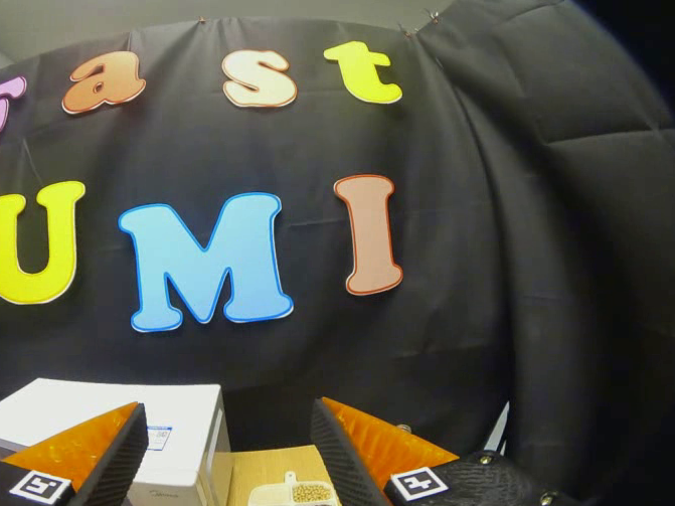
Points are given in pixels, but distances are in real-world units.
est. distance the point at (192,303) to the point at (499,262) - 78.9 centimeters.
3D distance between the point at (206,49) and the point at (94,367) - 99.4 centimeters.
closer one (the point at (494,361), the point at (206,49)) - The point at (206,49).
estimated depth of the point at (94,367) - 51.6 centimeters.
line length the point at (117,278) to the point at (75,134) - 43.6 centimeters.
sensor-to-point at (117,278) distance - 55.7 centimeters.
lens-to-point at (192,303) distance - 61.0 centimeters.
